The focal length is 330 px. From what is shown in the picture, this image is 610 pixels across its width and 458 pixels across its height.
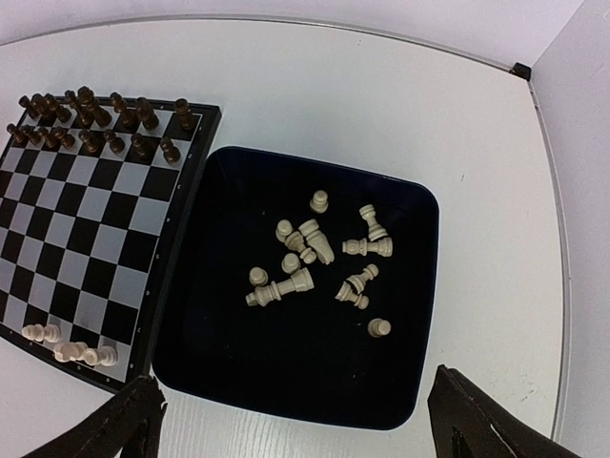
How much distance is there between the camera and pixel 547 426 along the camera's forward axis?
0.23 m

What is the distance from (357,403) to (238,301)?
130 mm

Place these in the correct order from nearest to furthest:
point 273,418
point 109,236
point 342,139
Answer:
point 273,418 → point 109,236 → point 342,139

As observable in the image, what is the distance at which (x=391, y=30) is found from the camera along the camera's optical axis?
0.40 meters

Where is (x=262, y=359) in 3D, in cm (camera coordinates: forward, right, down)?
(25.0, -2.9, 10.5)

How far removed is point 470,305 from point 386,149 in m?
0.17

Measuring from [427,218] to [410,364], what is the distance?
11.4cm

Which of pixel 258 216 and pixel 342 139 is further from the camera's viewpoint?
pixel 342 139

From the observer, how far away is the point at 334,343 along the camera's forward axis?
256mm

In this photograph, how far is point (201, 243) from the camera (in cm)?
27.1

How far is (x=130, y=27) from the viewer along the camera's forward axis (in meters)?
0.37

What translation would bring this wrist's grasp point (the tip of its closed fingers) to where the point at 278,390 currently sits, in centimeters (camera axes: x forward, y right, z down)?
(14.8, -1.5, 7.7)

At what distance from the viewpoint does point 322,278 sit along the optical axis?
272mm

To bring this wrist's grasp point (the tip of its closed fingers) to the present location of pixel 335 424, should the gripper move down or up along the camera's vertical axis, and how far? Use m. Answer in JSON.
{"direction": "down", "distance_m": 0.075}

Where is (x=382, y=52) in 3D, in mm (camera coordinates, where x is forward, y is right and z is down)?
(359, 105, -220)

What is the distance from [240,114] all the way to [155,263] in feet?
0.57

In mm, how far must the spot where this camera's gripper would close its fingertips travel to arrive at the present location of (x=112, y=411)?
55

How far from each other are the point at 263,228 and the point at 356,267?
87 millimetres

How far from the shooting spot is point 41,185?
27.4 centimetres

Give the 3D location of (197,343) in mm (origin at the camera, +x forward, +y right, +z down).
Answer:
(250, -83, 94)

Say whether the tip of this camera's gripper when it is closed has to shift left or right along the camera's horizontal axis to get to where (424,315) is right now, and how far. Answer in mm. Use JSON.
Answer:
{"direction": "right", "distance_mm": 89}

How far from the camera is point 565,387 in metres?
0.24

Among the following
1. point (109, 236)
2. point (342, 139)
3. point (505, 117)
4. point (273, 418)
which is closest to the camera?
point (273, 418)

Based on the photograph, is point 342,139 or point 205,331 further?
point 342,139

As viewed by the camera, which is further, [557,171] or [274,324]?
[557,171]

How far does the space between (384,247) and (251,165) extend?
0.425 feet

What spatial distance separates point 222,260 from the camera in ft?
0.90
